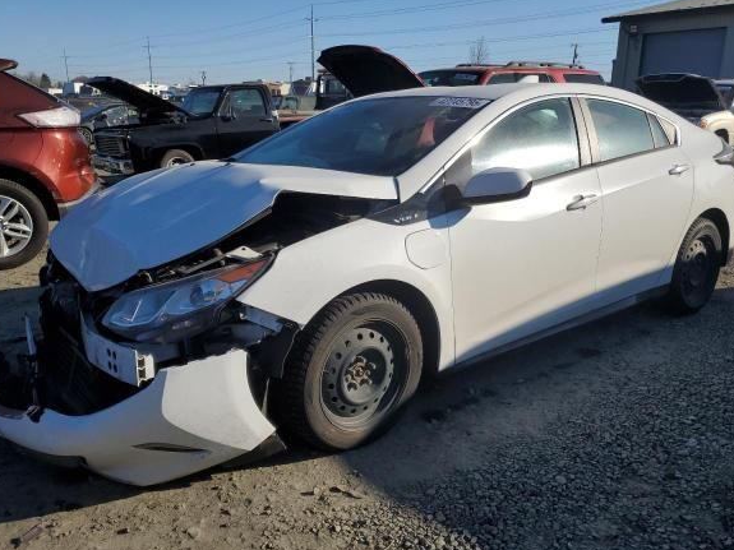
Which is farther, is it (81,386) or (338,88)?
(338,88)

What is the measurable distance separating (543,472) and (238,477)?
1.32m

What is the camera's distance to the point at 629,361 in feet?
13.2

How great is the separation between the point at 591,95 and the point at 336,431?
2.52m

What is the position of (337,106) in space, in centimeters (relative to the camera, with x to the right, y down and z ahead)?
(-19, -109, 423)

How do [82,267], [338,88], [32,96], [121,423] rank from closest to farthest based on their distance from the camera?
[121,423], [82,267], [32,96], [338,88]

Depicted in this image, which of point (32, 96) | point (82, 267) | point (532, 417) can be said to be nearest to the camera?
point (82, 267)

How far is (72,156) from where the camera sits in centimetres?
608

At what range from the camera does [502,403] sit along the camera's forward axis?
11.4 feet

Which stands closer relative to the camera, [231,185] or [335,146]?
[231,185]

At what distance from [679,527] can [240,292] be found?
189 centimetres

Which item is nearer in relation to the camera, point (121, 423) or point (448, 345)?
point (121, 423)

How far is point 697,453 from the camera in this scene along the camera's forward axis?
9.71 ft

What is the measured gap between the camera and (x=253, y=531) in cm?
247

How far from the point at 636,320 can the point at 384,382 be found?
256 cm

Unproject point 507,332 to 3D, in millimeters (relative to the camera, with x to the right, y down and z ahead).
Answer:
(734, 300, 3400)

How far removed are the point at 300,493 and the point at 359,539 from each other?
38 centimetres

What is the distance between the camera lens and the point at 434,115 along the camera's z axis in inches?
138

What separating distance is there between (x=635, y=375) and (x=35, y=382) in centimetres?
315

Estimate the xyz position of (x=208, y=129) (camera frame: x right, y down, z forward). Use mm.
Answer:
(-2582, -2375, 10706)

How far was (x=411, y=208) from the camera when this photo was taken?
2.99 metres

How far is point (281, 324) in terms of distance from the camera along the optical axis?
8.38 feet

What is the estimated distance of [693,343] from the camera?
4297 millimetres
